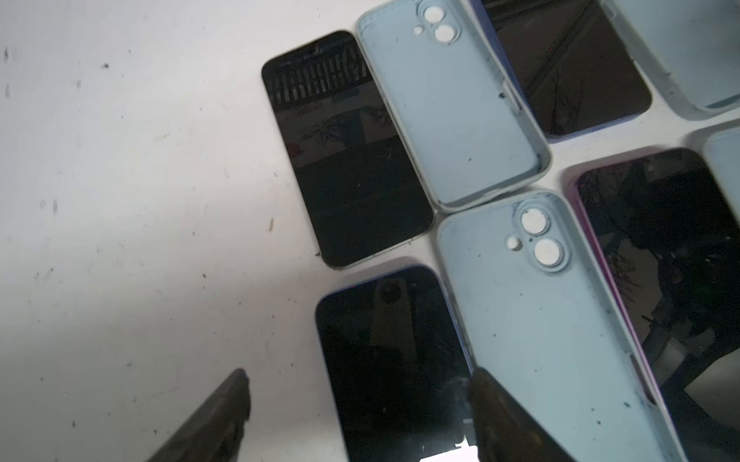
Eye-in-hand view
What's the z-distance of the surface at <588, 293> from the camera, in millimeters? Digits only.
161
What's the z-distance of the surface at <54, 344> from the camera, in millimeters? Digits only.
170
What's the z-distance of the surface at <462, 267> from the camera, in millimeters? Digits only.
167
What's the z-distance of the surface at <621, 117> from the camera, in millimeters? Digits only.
178
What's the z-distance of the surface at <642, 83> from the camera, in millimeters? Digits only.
181
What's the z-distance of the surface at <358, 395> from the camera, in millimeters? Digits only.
150
